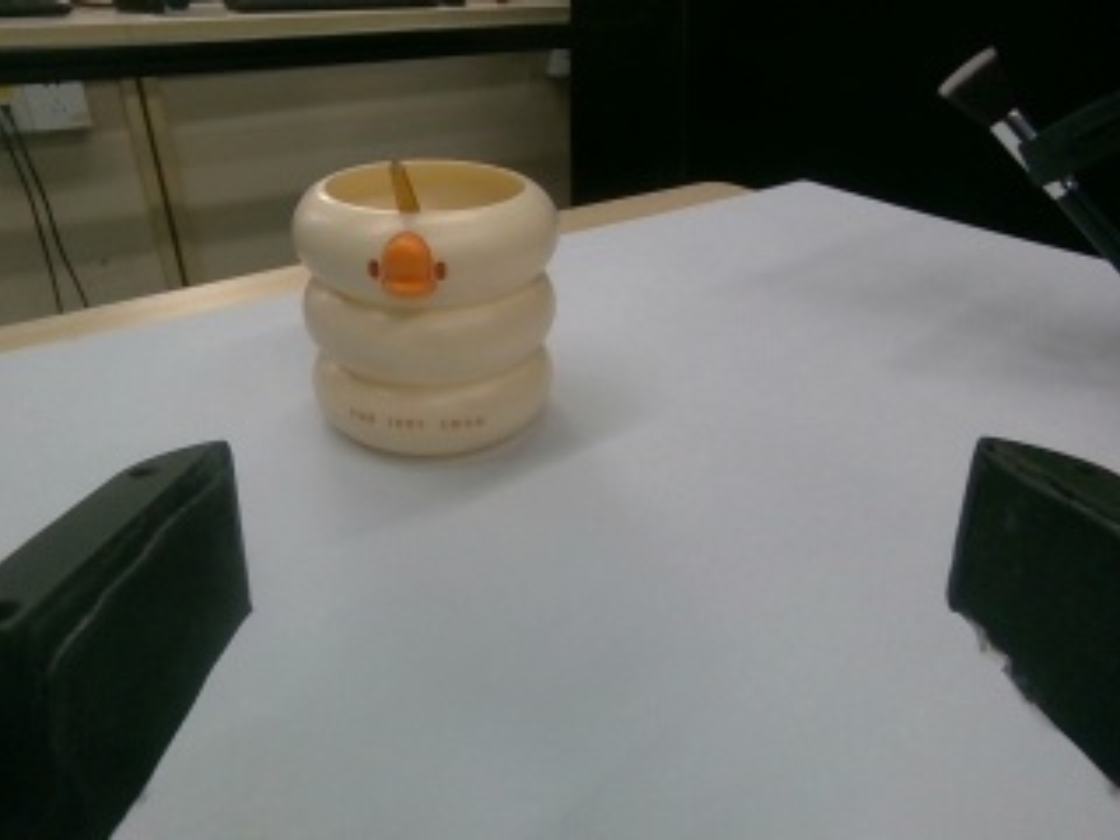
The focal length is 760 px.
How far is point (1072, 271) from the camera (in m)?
0.498
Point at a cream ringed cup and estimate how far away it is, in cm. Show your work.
Pixel: (425, 320)
Endpoints: (306, 308), (554, 308)
Span in the image = 554 - 306 = 248 px
True span: about 9.6 cm
Distance = focal length * true span / span in the image = 760 * 9.6 / 248 = 29.4 cm
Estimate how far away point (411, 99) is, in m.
1.634
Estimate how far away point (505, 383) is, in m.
0.300
